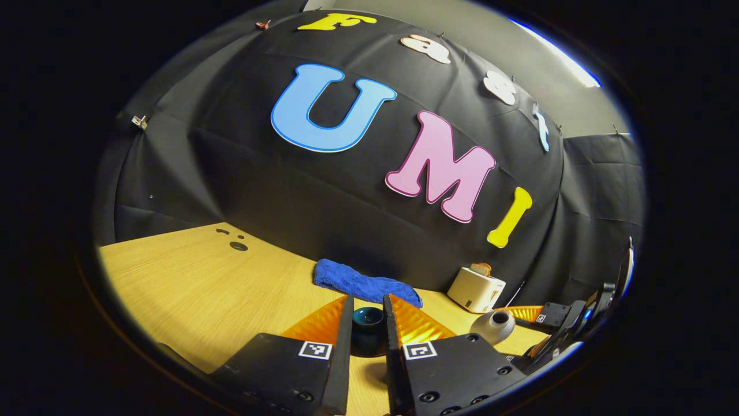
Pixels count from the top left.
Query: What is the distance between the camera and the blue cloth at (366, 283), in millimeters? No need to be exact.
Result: approximately 517 mm
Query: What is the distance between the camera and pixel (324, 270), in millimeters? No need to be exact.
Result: approximately 478 mm
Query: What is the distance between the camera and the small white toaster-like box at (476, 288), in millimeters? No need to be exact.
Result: approximately 553 mm
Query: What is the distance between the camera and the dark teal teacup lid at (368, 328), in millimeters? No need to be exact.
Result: approximately 101 mm
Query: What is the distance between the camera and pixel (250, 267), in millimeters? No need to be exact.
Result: approximately 353 mm
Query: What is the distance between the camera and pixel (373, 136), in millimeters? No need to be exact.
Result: approximately 500 mm
